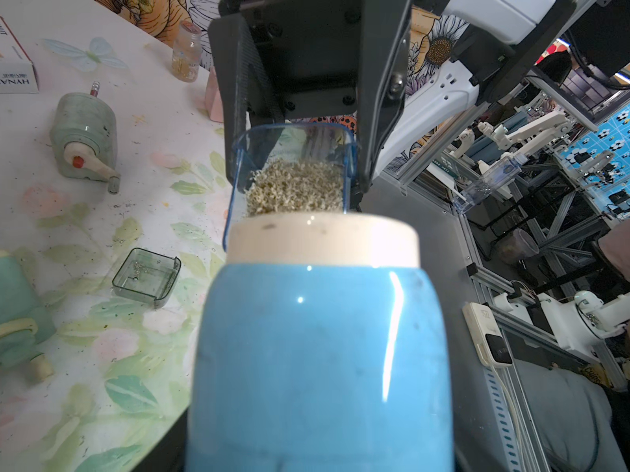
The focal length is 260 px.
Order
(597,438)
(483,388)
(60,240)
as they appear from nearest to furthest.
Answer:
(60,240)
(483,388)
(597,438)

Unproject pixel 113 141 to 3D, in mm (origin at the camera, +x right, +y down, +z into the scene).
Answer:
(-265, -117, 354)

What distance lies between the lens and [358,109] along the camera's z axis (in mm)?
110

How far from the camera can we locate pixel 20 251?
0.982 ft

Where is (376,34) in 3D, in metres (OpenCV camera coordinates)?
(0.025, -0.077, 0.105)

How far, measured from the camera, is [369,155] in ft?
0.369

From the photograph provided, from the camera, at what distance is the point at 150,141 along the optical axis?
45.1cm

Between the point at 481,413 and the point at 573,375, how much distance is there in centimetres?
46.2

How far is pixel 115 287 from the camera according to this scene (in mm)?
322

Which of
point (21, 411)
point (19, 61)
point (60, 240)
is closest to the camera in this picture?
point (21, 411)

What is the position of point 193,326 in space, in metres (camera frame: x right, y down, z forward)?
(-0.153, 0.107, 0.342)

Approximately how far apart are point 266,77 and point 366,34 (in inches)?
2.63

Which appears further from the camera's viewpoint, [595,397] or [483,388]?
[595,397]

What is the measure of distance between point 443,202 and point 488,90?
1.876 feet

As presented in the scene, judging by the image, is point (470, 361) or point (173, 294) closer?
point (173, 294)

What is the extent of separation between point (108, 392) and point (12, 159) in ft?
0.990

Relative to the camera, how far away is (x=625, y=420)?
65.0cm

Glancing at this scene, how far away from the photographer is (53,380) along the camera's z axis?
26.4cm

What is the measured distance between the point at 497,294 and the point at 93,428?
2.868 ft

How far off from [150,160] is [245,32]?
15.15 inches

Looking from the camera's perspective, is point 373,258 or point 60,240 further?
point 60,240

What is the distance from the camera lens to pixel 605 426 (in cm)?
64.0

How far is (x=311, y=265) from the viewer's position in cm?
5.2
